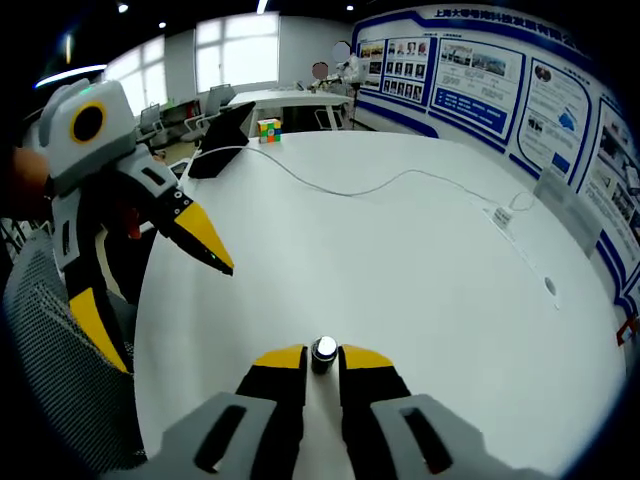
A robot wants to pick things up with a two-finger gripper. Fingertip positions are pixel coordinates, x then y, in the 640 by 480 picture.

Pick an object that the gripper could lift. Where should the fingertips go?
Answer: [[294, 354], [348, 364]]

